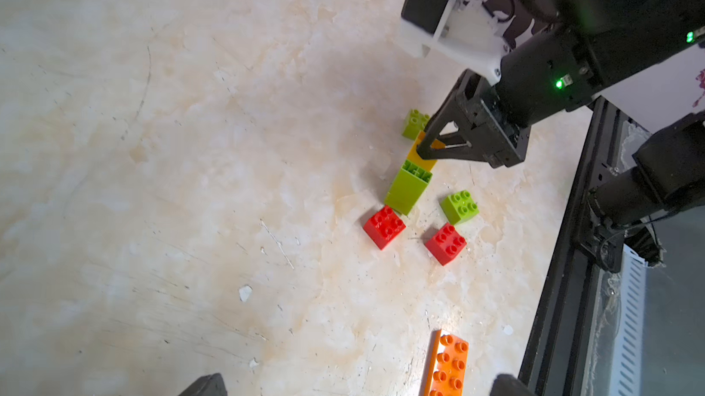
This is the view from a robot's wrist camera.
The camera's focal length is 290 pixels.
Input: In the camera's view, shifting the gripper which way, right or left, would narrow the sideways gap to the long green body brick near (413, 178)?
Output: right
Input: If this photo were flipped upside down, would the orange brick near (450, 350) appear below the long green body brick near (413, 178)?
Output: no
